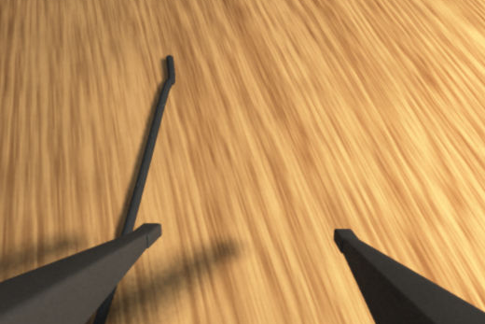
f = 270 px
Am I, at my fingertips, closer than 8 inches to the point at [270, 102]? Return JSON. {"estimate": true}
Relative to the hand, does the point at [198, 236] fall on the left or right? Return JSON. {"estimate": "left"}
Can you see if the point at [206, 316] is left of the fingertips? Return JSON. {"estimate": true}
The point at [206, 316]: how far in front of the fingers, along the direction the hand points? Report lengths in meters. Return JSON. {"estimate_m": 0.015}
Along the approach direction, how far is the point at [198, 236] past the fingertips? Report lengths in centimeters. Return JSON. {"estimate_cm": 4.5}
